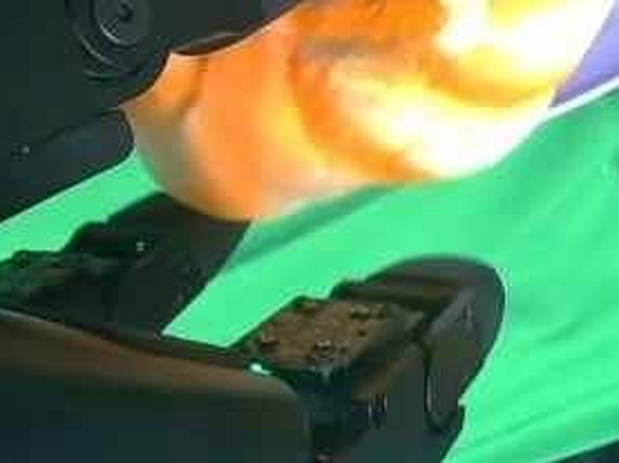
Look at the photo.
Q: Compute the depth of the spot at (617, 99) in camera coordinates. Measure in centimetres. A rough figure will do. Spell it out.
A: Twenty-three centimetres
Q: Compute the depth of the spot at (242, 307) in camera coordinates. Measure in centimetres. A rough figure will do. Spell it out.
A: Twenty-eight centimetres
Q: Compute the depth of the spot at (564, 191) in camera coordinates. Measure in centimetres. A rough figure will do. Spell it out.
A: Twenty-six centimetres
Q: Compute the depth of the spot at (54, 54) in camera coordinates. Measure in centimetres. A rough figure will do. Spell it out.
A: Eight centimetres
